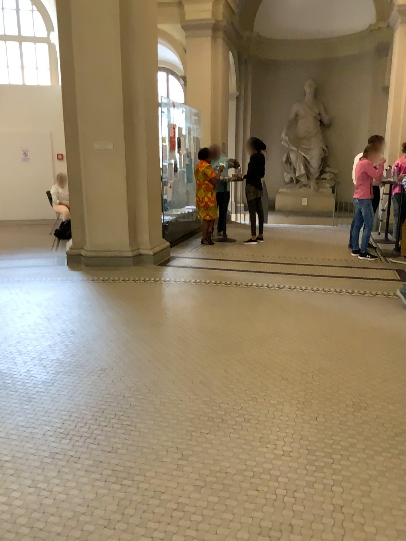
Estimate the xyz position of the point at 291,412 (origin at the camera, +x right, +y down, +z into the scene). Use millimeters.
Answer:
(500, 815, 2562)

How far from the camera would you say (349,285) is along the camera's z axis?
4.91m

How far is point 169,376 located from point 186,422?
57 cm

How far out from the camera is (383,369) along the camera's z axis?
3.08 m

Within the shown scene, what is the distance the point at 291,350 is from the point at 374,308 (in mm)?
1388

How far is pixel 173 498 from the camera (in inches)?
74.9

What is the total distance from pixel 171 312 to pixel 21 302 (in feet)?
5.13

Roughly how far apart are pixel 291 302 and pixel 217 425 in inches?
90.2

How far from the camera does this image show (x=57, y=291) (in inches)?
192

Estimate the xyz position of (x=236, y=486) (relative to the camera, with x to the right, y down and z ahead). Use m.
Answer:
(0.14, 0.95, 1.98)

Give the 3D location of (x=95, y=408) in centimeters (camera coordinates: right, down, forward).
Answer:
(-63, 80, 260)

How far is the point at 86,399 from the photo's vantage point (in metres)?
2.69

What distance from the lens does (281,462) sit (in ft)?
6.98

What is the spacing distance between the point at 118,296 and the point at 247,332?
63.5 inches

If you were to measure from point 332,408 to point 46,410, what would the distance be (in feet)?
5.39

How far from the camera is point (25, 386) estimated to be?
286 cm

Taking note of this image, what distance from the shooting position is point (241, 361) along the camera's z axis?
322cm

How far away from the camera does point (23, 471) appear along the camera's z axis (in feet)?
6.83
